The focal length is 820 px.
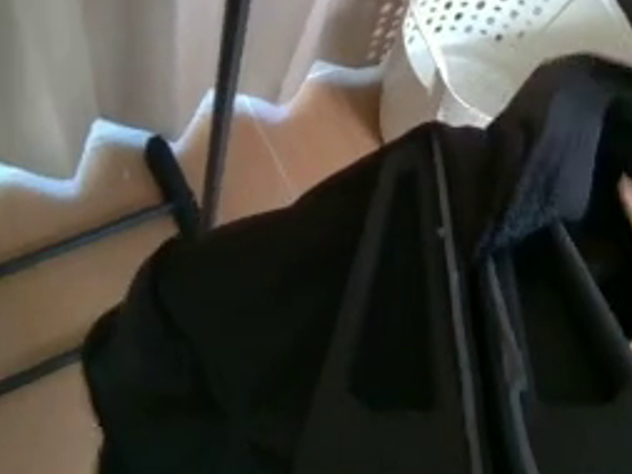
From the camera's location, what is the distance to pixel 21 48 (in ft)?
3.189

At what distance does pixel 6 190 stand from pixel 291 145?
46.6 centimetres

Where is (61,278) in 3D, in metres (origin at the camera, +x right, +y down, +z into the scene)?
(-0.384, 0.061, 1.296)

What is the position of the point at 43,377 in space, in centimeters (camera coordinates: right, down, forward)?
(-38.8, 20.2, 123.3)

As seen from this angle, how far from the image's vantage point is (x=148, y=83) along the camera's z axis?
1.223 metres

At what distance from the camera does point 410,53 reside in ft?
3.959

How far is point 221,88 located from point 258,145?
555 millimetres

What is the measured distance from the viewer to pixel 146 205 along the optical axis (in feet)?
4.462

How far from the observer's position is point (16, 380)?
48.05 inches

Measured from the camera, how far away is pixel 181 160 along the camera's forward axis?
4.597 feet

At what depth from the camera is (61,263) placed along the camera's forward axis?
51.37 inches

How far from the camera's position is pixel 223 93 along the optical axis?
2.936ft

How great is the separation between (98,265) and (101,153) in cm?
19.8

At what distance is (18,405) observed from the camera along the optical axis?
1215 mm

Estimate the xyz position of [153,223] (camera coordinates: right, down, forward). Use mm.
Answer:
(-256, -24, 1348)
